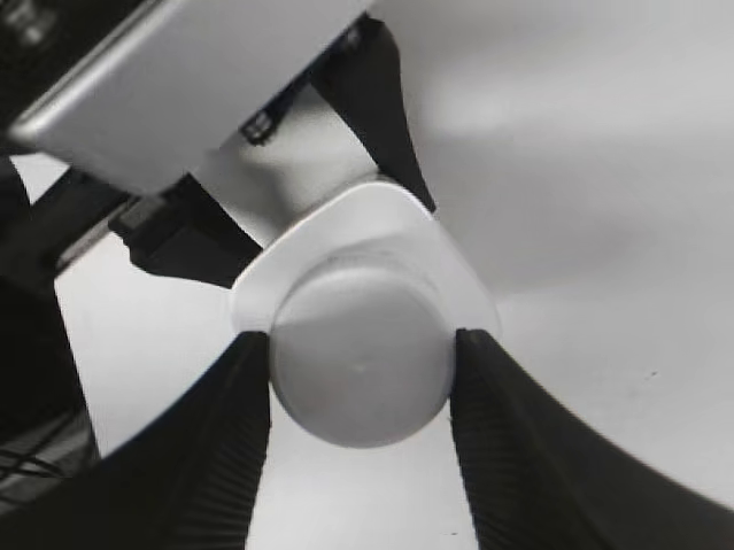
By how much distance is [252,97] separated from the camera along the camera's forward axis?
91 mm

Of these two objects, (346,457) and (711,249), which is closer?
(711,249)

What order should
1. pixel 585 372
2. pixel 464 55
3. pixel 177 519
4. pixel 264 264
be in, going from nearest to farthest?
pixel 177 519, pixel 264 264, pixel 464 55, pixel 585 372

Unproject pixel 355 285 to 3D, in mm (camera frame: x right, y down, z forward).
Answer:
(-2, 2, 111)

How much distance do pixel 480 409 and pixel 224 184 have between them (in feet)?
0.55

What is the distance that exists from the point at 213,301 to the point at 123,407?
2.53 inches

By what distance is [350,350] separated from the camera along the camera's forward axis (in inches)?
4.43

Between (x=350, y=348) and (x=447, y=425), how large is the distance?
0.500 feet

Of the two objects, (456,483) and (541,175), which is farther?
(456,483)

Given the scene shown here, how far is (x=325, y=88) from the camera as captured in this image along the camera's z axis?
0.18 meters

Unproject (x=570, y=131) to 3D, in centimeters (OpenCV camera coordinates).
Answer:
(8.0, -5.7, 22.1)

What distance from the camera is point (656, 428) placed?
9.71 inches

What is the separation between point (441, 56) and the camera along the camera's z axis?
21.6cm

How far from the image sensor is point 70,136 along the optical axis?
0.08 m

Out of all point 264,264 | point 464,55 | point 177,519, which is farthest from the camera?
point 464,55

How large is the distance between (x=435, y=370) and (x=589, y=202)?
14.4 centimetres

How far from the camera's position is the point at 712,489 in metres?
0.25

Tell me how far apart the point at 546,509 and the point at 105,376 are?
22.8cm

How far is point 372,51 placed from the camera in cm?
16.3

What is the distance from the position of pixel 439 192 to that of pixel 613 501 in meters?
0.17

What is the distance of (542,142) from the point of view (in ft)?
0.73

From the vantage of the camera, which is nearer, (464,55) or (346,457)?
(464,55)

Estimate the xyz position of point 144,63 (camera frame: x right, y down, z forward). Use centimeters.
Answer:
(-3.2, -3.0, 8.0)
